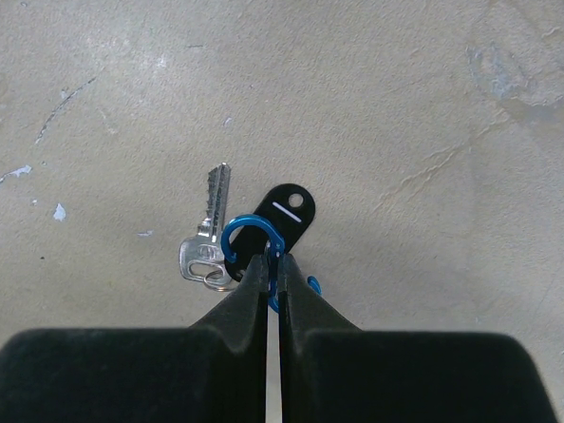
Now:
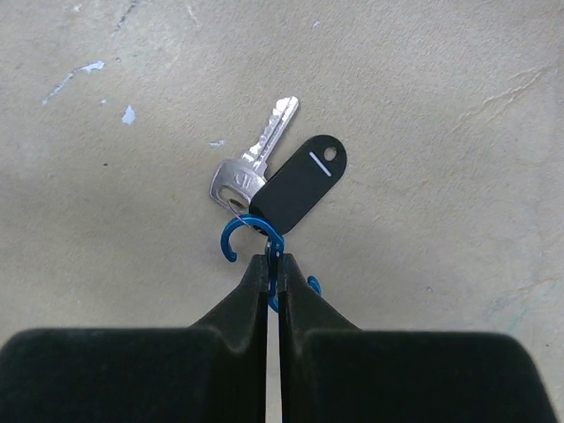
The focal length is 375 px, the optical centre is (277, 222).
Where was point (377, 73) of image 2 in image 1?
[293, 161]
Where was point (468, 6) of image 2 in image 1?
[375, 94]
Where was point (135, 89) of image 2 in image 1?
[63, 189]
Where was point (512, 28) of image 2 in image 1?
[421, 113]
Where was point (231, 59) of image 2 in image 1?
[150, 157]
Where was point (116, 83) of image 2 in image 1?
[44, 184]
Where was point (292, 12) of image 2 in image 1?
[204, 111]
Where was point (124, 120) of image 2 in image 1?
[56, 217]
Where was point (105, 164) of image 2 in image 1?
[42, 258]
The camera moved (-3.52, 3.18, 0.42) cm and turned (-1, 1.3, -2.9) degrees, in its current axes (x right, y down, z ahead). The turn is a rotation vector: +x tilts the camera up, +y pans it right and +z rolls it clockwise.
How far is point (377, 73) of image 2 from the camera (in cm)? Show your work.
In image 1: (293, 161)
Lens distortion: small
With the camera's turn undone = (293, 161) rotated by (1, -1.3, 2.9) degrees = (288, 155)
Disparity in x = 288 - 377 = -89 px
Pixels from centre = 288 - 277 = 11 px
Depth = (focal length · move right - pixels from centre · move ahead) / disparity = (375 · (-3.52) - 11 · 0.42) / (-89) = (-1320 - 4.62) / (-89) = -1324.62 / (-89) = 14.9 cm
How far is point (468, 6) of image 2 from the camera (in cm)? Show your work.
In image 1: (375, 94)
Lens distortion: small
With the camera's turn undone = (375, 94) rotated by (1, -1.3, 2.9) degrees = (373, 92)
Disparity in x = 373 - 468 = -95 px
Pixels from centre = 373 - 277 = 96 px
Depth = (focal length · move right - pixels from centre · move ahead) / disparity = (375 · (-3.52) - 96 · 0.42) / (-95) = (-1320 - 40.32) / (-95) = -1360.32 / (-95) = 14.3 cm
